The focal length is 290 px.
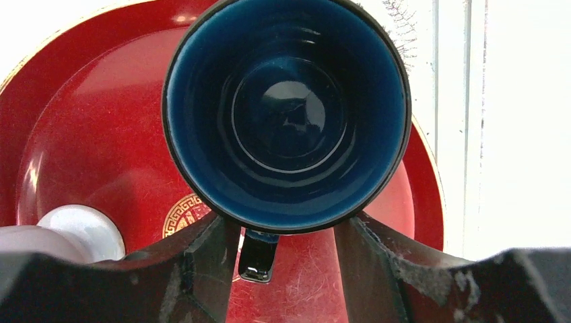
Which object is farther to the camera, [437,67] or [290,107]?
[437,67]

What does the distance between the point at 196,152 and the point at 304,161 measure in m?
0.048

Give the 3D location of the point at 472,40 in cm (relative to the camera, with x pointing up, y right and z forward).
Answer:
(9.1, 13.4, 21.0)

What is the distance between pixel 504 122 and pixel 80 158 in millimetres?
309

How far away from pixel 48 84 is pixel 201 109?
140 mm

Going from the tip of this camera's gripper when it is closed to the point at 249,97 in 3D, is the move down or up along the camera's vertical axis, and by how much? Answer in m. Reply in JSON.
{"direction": "up", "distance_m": 0.048}

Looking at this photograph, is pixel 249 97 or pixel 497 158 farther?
pixel 497 158

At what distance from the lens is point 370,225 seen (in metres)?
0.098

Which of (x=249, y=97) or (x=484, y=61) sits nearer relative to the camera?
(x=249, y=97)

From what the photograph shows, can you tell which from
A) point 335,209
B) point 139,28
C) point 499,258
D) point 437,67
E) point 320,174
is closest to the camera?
point 499,258

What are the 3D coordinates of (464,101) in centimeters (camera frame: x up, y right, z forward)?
(4.7, 13.2, 21.6)

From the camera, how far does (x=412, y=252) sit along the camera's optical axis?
0.245 ft

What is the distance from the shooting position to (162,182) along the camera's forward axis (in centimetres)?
19.8

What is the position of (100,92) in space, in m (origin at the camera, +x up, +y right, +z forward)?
(0.047, -0.123, 0.189)

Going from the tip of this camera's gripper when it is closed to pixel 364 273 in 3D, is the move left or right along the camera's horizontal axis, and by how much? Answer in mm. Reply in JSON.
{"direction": "right", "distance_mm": 22}

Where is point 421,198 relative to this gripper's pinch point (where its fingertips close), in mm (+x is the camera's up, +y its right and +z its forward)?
(-4, 90, 45)

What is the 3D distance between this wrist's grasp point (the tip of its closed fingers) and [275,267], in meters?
0.079

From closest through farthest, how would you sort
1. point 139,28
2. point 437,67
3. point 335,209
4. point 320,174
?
point 335,209 < point 320,174 < point 139,28 < point 437,67

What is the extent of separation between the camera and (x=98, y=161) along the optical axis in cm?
19.7

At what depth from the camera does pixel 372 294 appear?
0.074 meters

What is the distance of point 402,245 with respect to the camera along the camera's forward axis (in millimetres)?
81

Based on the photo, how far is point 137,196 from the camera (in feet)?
0.658

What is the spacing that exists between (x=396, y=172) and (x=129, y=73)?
187 millimetres

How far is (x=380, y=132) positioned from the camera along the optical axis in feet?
0.347

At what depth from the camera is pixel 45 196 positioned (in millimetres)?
200

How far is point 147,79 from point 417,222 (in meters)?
0.203

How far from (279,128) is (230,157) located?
2.5 cm
